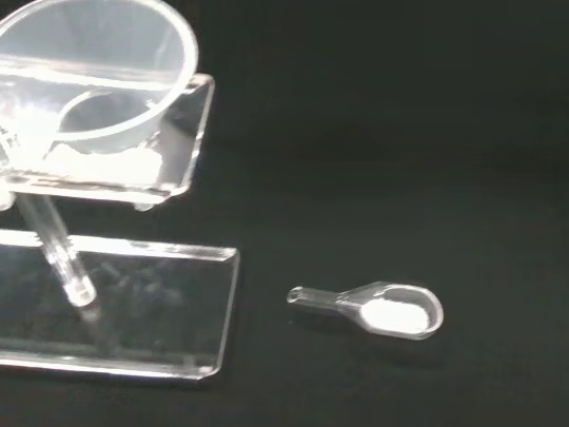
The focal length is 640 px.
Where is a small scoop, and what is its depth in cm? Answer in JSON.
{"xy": [380, 310], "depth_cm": 45.0}
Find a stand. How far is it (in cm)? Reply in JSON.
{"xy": [116, 312], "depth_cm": 44.1}
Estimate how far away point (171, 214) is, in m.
0.497
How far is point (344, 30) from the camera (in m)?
0.653
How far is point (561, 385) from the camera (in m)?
0.433
